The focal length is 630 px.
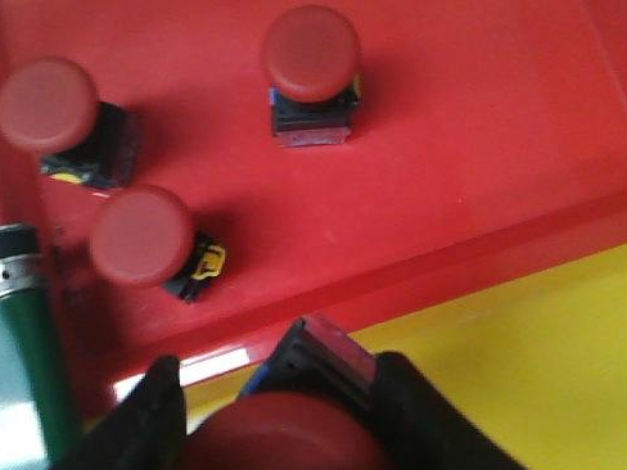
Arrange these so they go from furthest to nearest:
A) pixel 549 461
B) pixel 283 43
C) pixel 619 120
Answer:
pixel 619 120, pixel 549 461, pixel 283 43

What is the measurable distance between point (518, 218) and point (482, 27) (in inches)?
3.95

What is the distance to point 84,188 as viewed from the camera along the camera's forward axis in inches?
11.85

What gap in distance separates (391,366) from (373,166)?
0.210m

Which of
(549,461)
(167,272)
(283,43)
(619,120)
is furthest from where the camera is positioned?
(619,120)

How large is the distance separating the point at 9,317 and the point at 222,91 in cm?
15.0

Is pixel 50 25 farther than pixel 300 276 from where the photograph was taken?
Yes

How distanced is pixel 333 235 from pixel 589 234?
11.0 cm

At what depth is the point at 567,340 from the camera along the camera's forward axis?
29.9 cm

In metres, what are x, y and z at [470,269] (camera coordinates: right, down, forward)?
(0.066, 0.014, 0.271)

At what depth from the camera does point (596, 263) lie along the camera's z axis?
0.304 metres

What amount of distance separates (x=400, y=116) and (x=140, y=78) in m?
0.131

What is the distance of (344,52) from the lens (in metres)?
0.244

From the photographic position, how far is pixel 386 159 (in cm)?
31.1

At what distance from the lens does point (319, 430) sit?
0.297ft

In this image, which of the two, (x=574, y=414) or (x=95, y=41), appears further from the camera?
(x=95, y=41)

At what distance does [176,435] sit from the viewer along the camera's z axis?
0.326 feet

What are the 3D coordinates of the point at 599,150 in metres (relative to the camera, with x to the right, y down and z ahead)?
(0.136, -0.040, 0.314)

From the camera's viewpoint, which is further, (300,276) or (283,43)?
(300,276)

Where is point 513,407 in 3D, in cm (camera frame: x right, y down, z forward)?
(9.0, 7.8, 29.4)

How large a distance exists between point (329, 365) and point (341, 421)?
0.044ft

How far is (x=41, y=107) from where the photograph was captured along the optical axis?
0.770ft

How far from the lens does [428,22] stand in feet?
1.070
